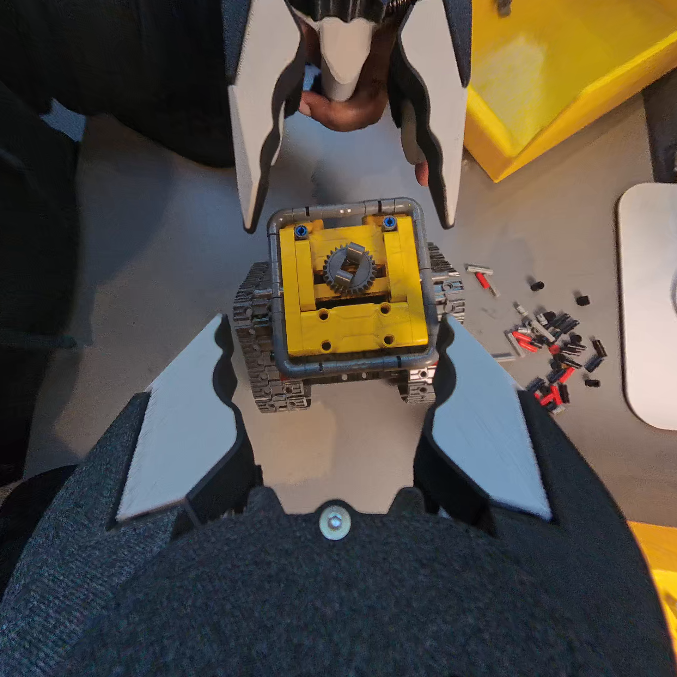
Prompt: Looking at this photo, what's the depth of point <213, 83>?
A: 10.3 inches B: 5.5 inches
Response: A: 10.3 inches

Prompt: is the camera less than 5 inches away from point <118, 112>
A: No B: Yes
Response: A: No

Prompt: Which of the two, point <577, 467> or point <46, 256>, is further from the camera?
A: point <46, 256> B: point <577, 467>
Response: A: point <46, 256>

